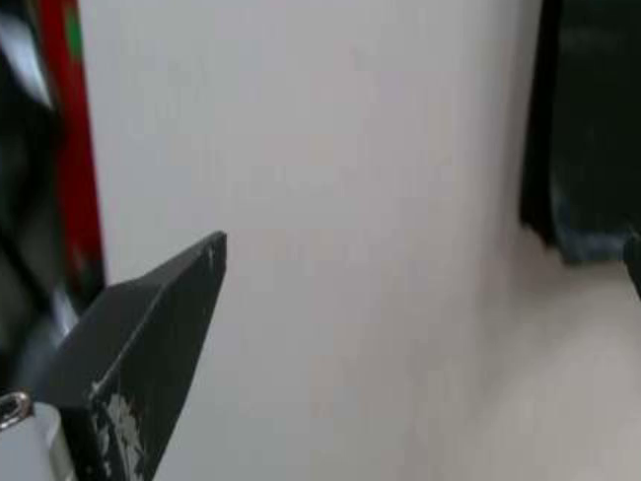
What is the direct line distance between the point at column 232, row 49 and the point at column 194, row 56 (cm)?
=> 3.8
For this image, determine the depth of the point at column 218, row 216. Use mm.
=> 497
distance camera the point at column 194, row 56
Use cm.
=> 46.8
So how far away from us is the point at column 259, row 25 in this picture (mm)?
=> 445
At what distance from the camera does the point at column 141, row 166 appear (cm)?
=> 50.8
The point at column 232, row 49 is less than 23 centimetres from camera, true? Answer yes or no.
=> No.
